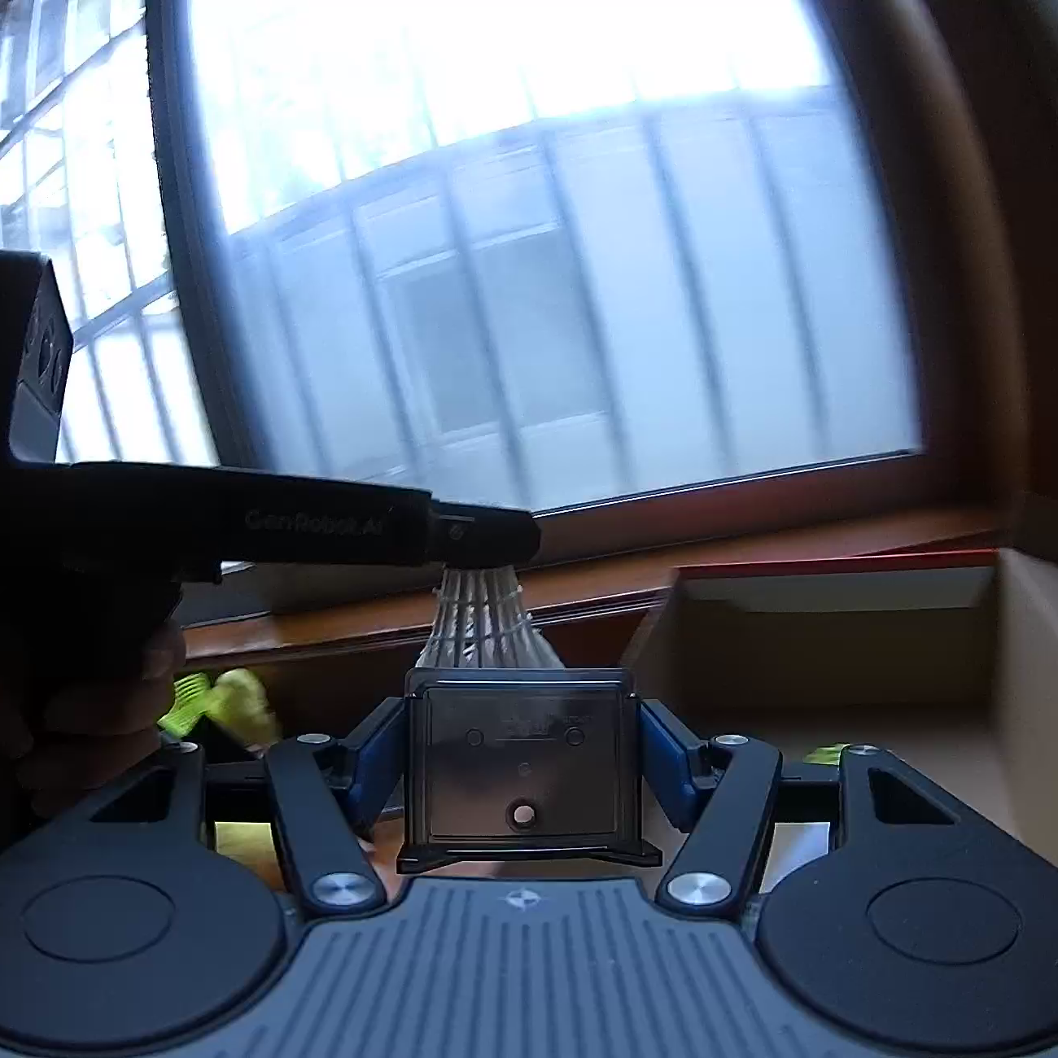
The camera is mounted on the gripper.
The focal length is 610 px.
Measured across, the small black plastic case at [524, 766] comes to 1.8 inches.
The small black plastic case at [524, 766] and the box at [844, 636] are 13.6 inches apart.
